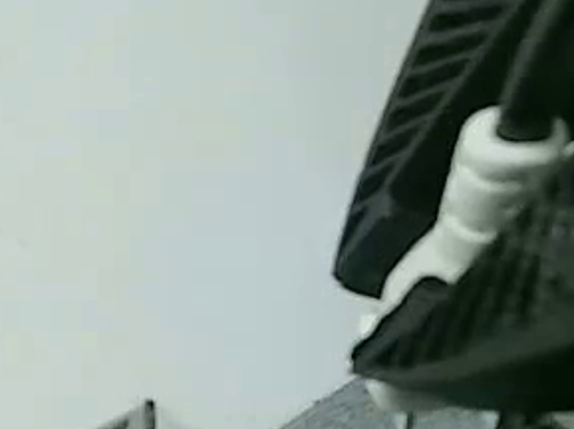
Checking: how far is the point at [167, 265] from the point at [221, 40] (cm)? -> ~12.6 cm
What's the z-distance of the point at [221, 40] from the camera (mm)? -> ~486 mm
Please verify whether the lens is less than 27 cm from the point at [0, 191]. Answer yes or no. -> No
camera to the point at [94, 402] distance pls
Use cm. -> ~49.7 cm
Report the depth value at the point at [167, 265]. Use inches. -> ~19.5 in
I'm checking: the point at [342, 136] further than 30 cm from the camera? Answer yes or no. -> Yes
